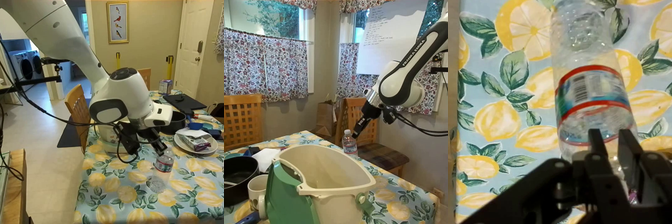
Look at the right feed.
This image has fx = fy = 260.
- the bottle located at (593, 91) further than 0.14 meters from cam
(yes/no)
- yes
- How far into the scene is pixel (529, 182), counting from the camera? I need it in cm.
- 10.6 centimeters
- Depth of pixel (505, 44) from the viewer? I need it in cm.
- 30.6 centimeters
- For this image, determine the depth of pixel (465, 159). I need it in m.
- 0.455 meters
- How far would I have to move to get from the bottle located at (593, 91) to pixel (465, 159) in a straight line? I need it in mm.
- 346 millimeters
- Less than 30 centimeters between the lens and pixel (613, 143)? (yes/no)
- yes
